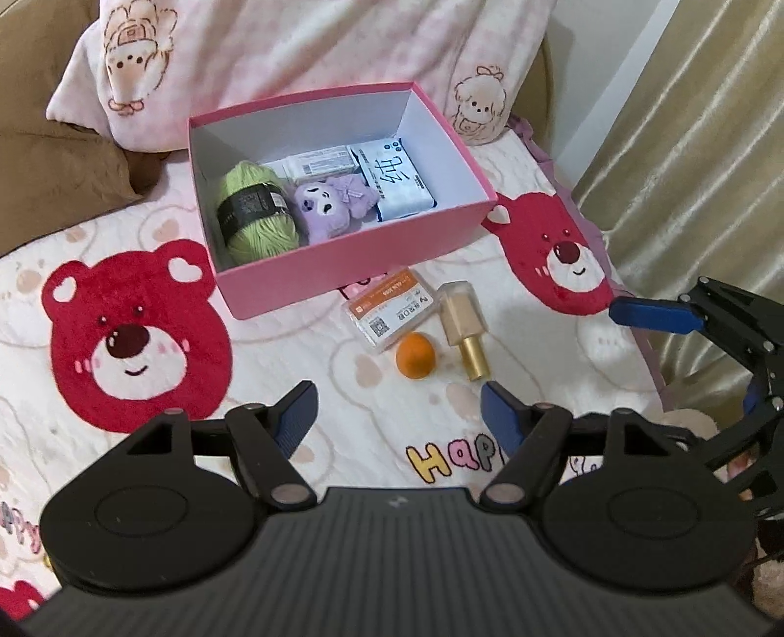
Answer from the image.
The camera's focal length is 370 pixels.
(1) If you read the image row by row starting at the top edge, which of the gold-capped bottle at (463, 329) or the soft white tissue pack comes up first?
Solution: the soft white tissue pack
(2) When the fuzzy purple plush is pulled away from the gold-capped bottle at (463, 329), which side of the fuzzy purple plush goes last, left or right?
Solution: right
